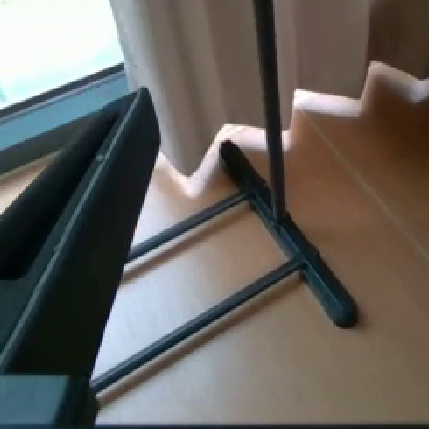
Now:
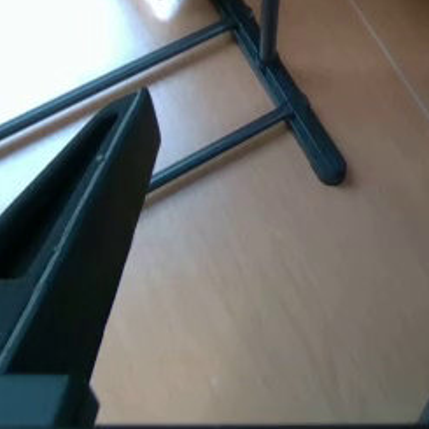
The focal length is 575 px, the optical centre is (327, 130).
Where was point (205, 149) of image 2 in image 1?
[228, 300]
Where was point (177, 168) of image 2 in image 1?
[203, 319]
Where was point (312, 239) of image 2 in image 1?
[330, 379]
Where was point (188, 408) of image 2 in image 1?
out of view
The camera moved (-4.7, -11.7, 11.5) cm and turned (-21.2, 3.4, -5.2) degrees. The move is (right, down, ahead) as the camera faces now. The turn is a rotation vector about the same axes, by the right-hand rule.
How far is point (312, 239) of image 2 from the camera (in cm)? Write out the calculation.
Same point in image 1: (330, 379)
Lens distortion: small
Without the rotation = (330, 379) rotated by (21.2, -3.4, 5.2) degrees = (285, 151)
Parallax in y = 151 - 239 = -88 px
Pixels from centre = 151 - 130 = 21 px
Depth = (focal length * move down - pixels from centre * move ahead) / parallax = (575 * (-11.7) - 21 * 11.5) / (-88) = (-6727.5 - 241.5) / (-88) = -6969 / (-88) = 79.2 cm
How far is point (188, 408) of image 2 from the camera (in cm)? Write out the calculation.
Same point in image 1: out of view, so can't triangulate
Depth: about 72.3 cm
